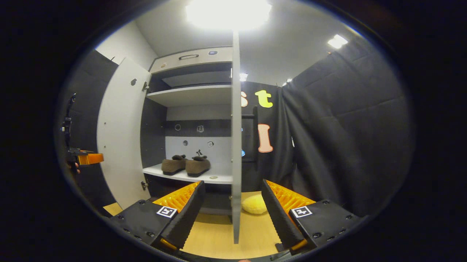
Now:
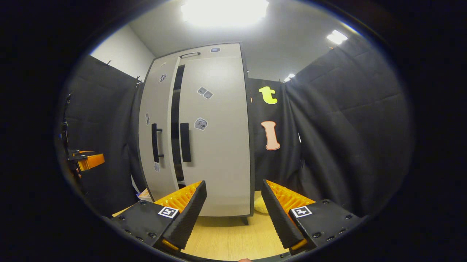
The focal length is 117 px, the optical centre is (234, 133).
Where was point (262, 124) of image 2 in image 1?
[256, 127]
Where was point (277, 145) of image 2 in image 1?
[270, 148]
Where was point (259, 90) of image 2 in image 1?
[256, 93]
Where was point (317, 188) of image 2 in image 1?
[308, 191]
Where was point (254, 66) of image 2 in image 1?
[253, 70]
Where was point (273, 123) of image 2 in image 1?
[267, 127]
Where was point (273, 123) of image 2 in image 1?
[266, 127]
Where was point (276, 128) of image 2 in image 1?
[269, 131]
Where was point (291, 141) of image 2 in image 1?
[284, 145]
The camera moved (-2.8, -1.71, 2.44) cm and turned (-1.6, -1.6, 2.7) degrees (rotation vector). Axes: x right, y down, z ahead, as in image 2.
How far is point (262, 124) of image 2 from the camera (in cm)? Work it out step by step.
Match in image 1: (256, 127)
Lens distortion: small
Corrected for the turn = (256, 127) rotated by (1.6, 1.6, -2.7) degrees = (259, 123)
Shift in x = 259 − 262 = -3 px, too small to triangulate
Estimated depth ≈ 113.5 cm
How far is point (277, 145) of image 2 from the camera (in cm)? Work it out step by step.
Match in image 1: (270, 148)
Lens distortion: small
Corrected for the turn = (270, 148) rotated by (1.6, 1.6, -2.7) degrees = (274, 143)
Shift in x = 274 − 277 = -3 px, too small to triangulate
Estimated depth ≈ 110.1 cm
